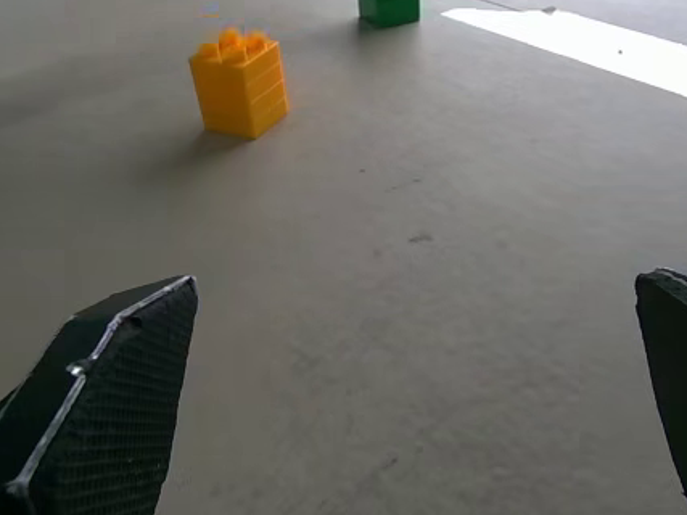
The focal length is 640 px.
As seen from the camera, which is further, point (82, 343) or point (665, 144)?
point (665, 144)

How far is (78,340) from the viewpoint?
0.075 m

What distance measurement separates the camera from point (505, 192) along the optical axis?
25.9 centimetres

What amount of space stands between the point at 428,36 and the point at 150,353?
1.173ft

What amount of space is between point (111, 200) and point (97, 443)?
0.747 feet

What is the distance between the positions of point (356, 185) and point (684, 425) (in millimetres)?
200

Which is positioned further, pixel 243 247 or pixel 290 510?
pixel 243 247

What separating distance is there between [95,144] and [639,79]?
0.930 feet

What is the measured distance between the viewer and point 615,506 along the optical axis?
0.155 m

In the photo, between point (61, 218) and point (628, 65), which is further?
point (628, 65)

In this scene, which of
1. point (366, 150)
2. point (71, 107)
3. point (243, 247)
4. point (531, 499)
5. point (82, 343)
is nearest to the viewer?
point (82, 343)

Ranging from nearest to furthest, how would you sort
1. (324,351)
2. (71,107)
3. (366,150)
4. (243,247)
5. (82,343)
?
(82,343), (324,351), (243,247), (366,150), (71,107)

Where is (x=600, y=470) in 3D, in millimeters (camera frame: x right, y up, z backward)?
(66, -54, -163)

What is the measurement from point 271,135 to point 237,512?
0.631ft

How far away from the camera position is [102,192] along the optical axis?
0.285 metres

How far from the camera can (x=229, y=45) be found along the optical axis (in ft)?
0.951

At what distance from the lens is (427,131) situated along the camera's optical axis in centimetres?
30.4

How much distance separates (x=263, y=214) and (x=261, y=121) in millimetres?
67

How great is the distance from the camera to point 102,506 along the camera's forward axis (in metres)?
0.071

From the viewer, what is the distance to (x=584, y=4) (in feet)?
1.382

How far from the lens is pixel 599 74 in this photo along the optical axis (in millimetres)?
337

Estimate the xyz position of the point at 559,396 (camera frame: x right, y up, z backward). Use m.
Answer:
(0.061, -0.039, -0.181)

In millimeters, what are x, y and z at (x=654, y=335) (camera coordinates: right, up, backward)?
(45, -11, -92)
